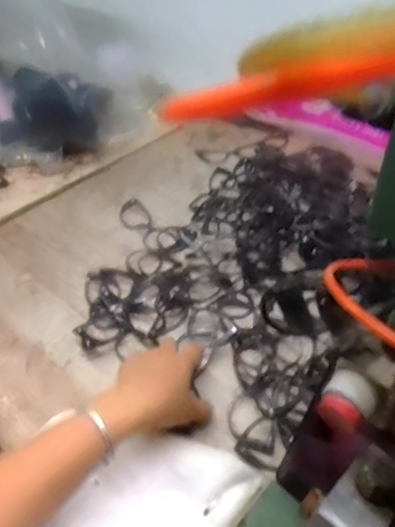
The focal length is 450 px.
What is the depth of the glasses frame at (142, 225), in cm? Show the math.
Endpoints: (123, 203), (158, 246)
Physical span ≈ 10.4 cm
Span in pixels = √((158 − 123)² + (246 − 203)²) = 55 px
Depth = focal length × physical span / span in pixels = 450 × 10.4 / 55 = 85.1 cm
